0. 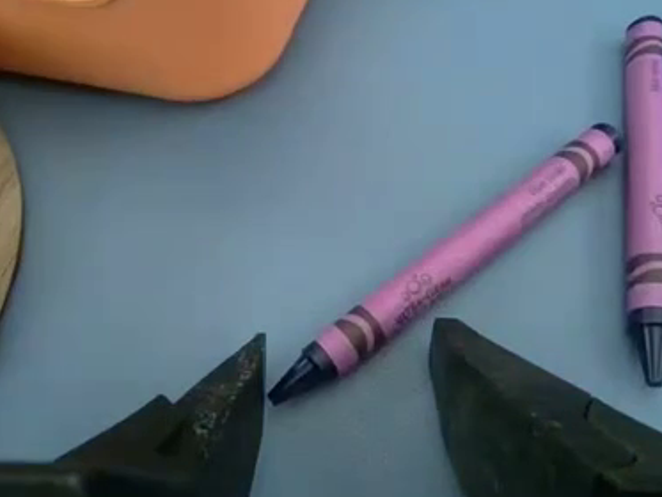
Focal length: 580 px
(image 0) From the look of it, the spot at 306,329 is 4.4 inches from the camera.
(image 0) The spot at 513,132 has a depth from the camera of 5.3 inches.
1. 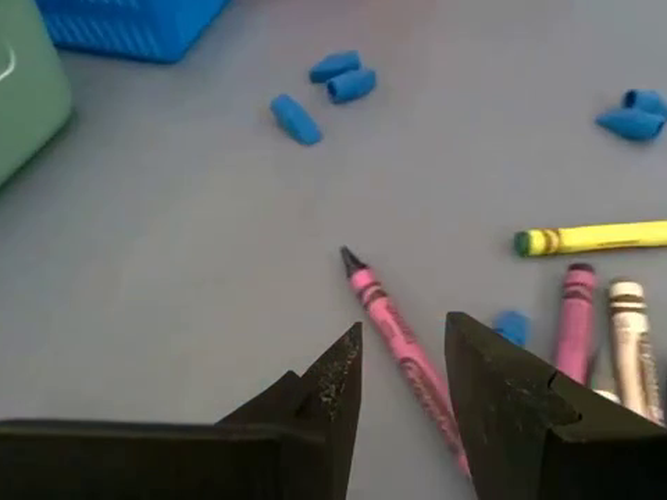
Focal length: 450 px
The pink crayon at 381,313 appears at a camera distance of 5.4 inches.
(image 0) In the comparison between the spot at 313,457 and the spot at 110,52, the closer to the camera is the spot at 313,457.
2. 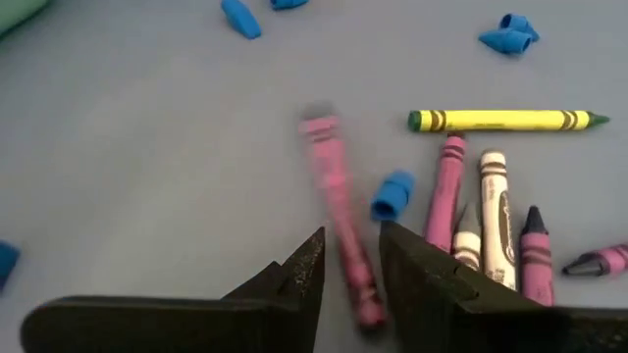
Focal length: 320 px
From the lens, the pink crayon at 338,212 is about 4.5 inches away.
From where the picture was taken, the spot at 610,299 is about 4.1 inches away.
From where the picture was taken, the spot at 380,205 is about 4.5 inches away.
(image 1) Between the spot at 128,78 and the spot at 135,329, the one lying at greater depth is the spot at 128,78.
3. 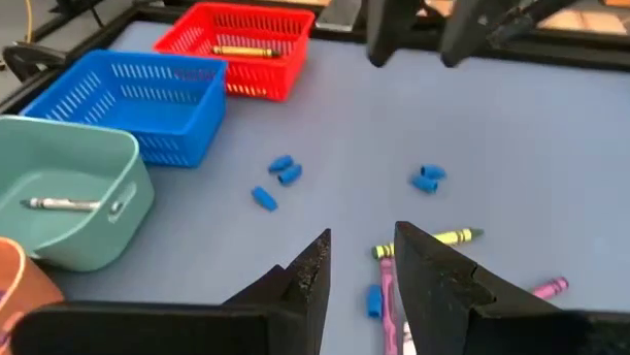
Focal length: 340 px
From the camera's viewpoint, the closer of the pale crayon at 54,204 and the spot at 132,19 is the pale crayon at 54,204.
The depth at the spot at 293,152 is 12.9 inches.
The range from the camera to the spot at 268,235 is 10.7 inches.
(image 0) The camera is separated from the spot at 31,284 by 4.7 inches.
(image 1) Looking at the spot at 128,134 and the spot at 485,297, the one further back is the spot at 128,134.
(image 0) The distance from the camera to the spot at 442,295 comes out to 4.5 inches.
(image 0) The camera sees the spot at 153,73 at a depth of 5.2 inches.
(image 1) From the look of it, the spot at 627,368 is 4.8 inches from the camera.
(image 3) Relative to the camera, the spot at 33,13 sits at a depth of 93.1 inches.
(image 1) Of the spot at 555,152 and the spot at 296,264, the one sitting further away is the spot at 555,152.
